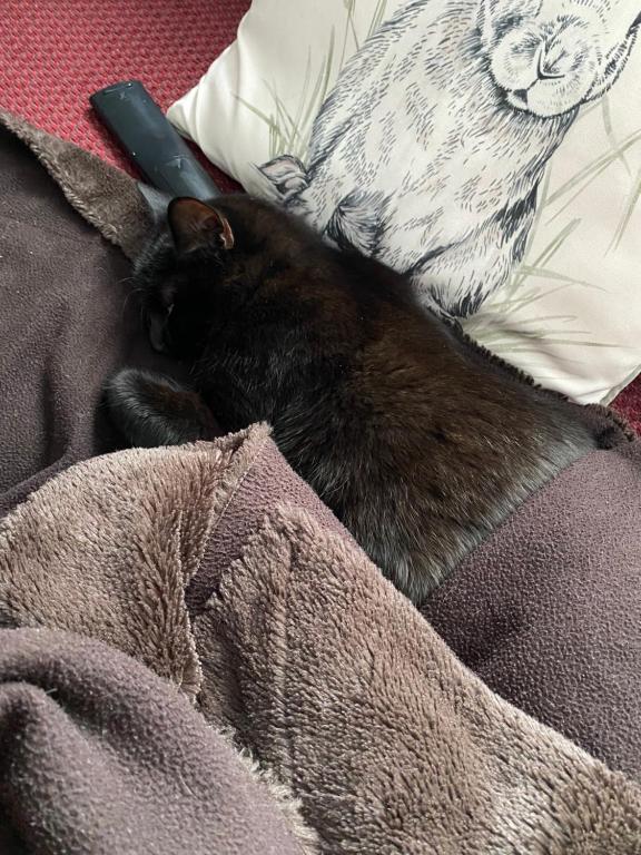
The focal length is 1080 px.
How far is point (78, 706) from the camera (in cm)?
52.5
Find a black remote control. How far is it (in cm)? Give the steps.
Pixel: (151, 140)
Edges: (105, 88), (205, 200)
Size in pixels = √((205 − 105)² + (200 − 88)²) = 150 px
Real size ≈ 11.6 cm
Depth = focal length × real size ÷ size in pixels = 1080 × 11.6 ÷ 150 = 83.5 cm
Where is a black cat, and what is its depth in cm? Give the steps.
Pixel: (341, 386)
Edges: (140, 259), (521, 500)
Size in pixels = √((521 − 140)² + (500 − 259)²) = 451 px
Real size ≈ 30.7 cm
Depth = focal length × real size ÷ size in pixels = 1080 × 30.7 ÷ 451 = 73.5 cm
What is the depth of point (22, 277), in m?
0.757
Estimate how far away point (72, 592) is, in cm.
59.4
